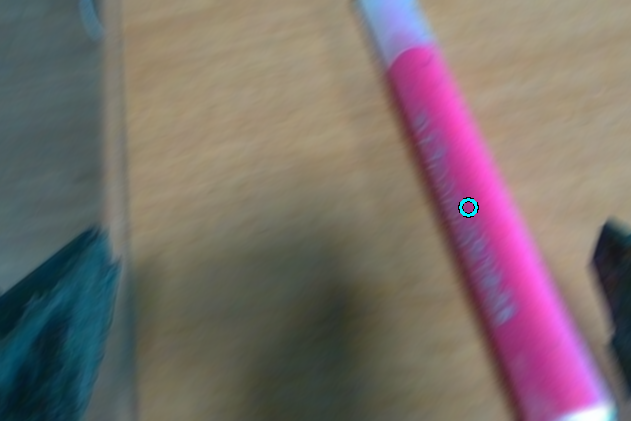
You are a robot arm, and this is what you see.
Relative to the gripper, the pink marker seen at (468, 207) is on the right.
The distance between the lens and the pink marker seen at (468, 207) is 134 millimetres.
